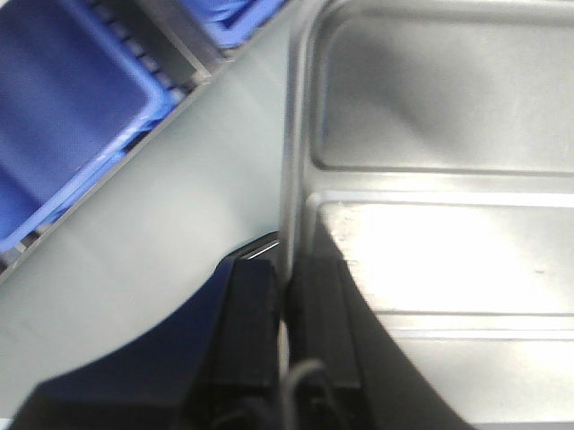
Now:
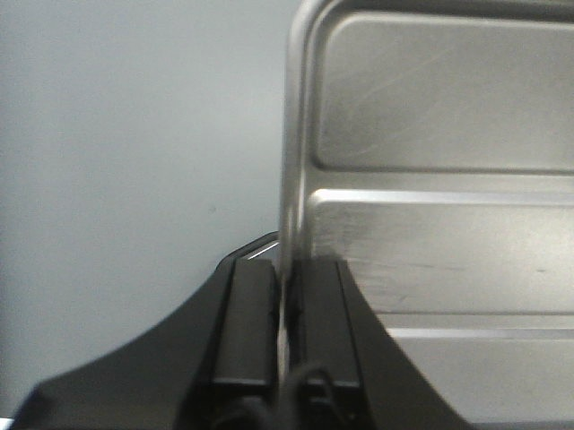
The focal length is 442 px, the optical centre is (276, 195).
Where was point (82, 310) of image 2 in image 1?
[82, 311]
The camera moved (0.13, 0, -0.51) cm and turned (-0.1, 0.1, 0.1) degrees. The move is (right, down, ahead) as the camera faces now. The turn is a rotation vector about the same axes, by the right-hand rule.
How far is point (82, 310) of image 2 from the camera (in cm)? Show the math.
Same point in image 1: (82, 311)
Lens distortion: small
With the camera's turn undone = (82, 311) rotated by (0.1, -0.1, -0.1) degrees = (81, 311)
Disparity in x = 81 - 82 = -1 px, too small to triangulate
Estimated depth ~ 96.4 cm
